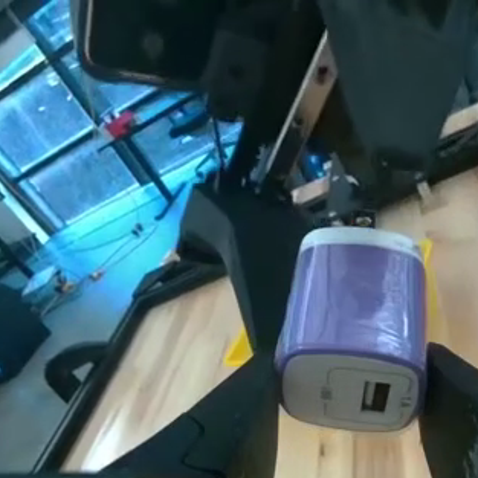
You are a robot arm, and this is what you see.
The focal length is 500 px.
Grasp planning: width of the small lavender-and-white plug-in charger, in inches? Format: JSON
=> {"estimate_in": 1.0}
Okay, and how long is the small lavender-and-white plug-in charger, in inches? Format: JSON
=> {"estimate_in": 1.7}
